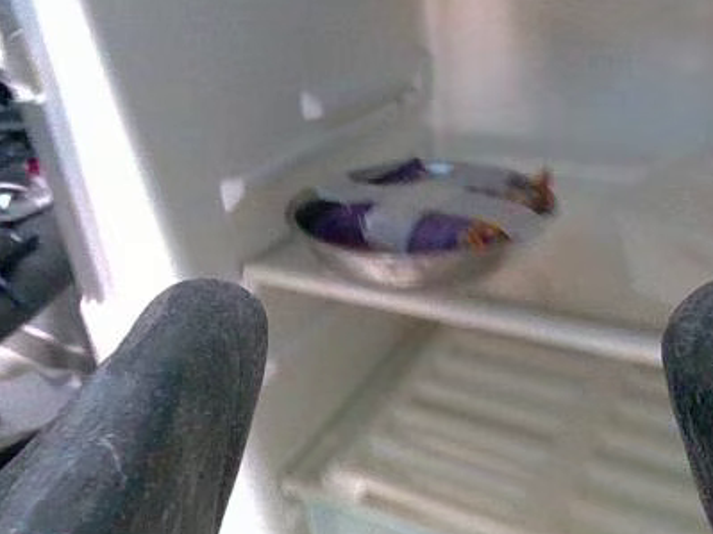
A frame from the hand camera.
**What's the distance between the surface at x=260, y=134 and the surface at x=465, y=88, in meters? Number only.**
0.220

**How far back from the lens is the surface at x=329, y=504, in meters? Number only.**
0.463

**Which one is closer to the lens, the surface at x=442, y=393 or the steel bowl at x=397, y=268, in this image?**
steel bowl at x=397, y=268

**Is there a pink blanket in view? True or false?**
False.

